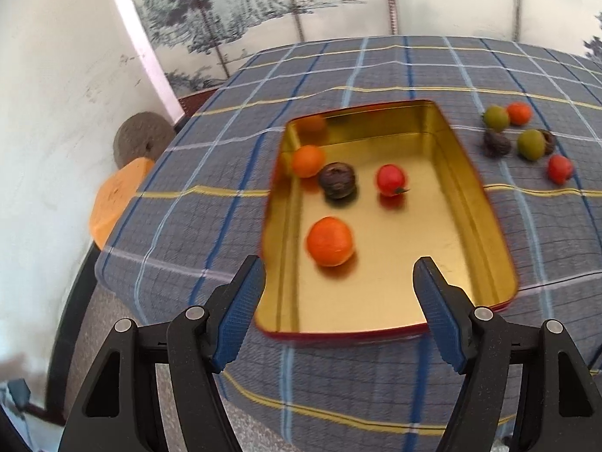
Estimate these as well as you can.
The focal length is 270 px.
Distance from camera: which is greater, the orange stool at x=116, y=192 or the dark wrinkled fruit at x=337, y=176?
the orange stool
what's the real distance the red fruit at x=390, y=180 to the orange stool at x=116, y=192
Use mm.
897 millimetres
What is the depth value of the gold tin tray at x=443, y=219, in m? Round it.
0.23 metres
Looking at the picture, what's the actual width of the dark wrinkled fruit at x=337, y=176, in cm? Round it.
4 centimetres
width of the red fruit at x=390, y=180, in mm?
29 millimetres
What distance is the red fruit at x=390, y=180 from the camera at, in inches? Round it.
10 inches
